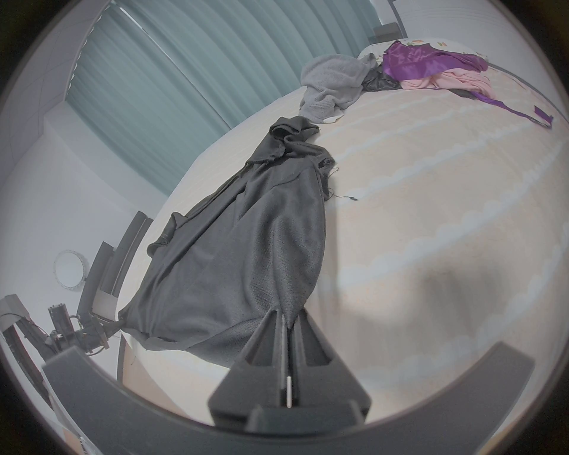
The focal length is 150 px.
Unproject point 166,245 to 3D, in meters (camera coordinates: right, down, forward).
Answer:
(-0.329, 0.049, 0.361)

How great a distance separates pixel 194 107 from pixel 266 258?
69.62 inches

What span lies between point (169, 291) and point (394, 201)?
0.349 meters

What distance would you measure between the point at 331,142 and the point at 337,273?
0.660ft

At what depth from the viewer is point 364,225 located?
12.6 centimetres

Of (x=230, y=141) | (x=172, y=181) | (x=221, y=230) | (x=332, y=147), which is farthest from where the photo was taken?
(x=172, y=181)

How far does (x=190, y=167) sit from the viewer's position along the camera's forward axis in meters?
1.093

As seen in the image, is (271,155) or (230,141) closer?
(271,155)

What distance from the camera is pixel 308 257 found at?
0.119 m

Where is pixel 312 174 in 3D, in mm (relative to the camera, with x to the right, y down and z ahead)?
(31, -58, 161)

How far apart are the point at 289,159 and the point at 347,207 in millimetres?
148

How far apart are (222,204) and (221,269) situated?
16.0cm

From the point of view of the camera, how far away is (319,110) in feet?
0.816

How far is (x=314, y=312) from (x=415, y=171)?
0.543ft

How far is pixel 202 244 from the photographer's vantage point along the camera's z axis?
252 mm

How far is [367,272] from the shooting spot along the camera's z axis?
0.105 meters

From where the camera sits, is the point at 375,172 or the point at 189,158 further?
the point at 189,158

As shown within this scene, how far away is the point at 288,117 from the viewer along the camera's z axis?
416mm

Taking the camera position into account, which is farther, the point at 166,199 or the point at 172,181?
the point at 166,199

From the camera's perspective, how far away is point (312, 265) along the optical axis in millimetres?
116

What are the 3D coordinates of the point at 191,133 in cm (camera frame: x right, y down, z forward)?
(-99.8, -101.6, 133.4)

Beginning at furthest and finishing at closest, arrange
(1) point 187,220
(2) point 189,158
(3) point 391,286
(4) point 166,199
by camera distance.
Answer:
1. (4) point 166,199
2. (2) point 189,158
3. (1) point 187,220
4. (3) point 391,286

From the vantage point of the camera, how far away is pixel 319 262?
4.63 inches
